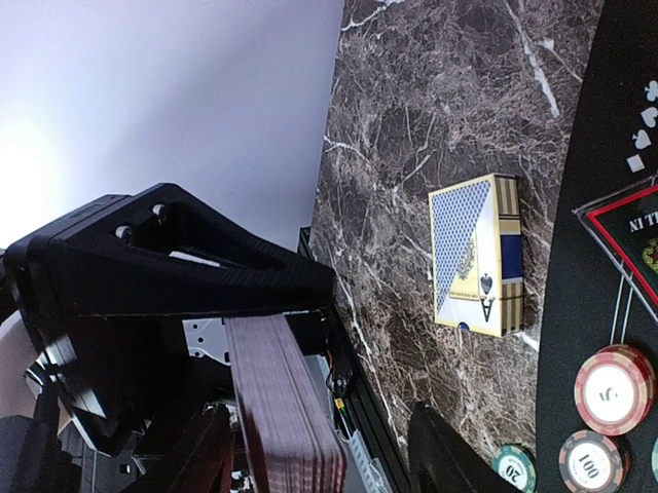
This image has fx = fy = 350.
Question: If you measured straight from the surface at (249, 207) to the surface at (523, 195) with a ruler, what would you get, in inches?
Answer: About 18.7 inches, straight-line.

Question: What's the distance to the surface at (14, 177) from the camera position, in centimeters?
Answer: It's roughly 42.6 centimeters from the lens.

